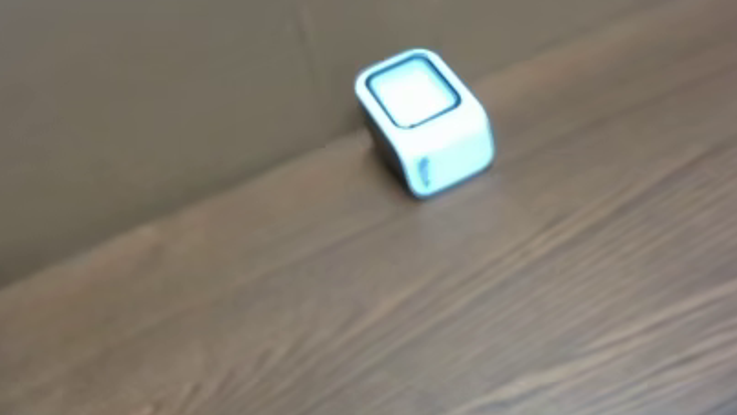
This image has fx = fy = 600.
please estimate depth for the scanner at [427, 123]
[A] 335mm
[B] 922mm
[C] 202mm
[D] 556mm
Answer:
[D]
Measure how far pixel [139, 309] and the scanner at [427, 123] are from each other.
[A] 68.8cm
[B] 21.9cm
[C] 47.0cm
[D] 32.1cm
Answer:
[D]
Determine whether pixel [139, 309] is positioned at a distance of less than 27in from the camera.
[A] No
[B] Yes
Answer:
[B]
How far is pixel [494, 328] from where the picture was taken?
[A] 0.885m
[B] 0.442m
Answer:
[B]
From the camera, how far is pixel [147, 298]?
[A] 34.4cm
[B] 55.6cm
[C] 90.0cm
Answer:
[B]
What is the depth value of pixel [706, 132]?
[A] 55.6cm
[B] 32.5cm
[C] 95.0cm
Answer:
[A]
